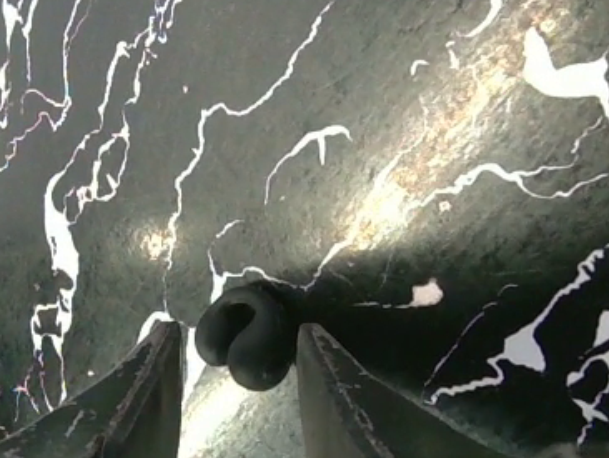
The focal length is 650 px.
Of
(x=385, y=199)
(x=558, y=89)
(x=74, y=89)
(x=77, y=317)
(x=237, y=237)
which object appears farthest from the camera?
(x=77, y=317)

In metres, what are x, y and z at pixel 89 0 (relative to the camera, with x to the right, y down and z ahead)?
(-0.058, -0.062, 0.173)

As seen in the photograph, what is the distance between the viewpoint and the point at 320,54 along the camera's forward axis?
0.451 ft

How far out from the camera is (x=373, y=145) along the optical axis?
0.14 meters

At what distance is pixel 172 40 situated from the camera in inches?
6.27

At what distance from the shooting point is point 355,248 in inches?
5.58

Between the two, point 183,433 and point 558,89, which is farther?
point 183,433

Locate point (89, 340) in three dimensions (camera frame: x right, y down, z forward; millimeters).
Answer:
(-70, 36, 204)

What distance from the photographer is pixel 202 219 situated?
0.17 metres

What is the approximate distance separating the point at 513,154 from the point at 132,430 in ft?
0.26

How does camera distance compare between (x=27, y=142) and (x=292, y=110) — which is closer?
(x=292, y=110)

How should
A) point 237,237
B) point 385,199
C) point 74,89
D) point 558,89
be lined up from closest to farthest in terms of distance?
point 558,89 → point 385,199 → point 237,237 → point 74,89

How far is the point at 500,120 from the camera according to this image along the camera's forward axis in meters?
0.12

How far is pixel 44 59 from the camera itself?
0.618ft

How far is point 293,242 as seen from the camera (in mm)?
151

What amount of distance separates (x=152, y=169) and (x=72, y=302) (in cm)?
6.2

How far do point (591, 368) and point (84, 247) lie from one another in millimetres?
142

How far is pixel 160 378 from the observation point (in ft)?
0.35

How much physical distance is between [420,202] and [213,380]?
0.259 feet

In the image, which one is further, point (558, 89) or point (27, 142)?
point (27, 142)

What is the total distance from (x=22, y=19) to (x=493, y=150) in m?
0.15

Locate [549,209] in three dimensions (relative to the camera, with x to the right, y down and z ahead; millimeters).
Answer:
(43, -3, 118)

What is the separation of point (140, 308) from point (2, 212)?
0.234 feet
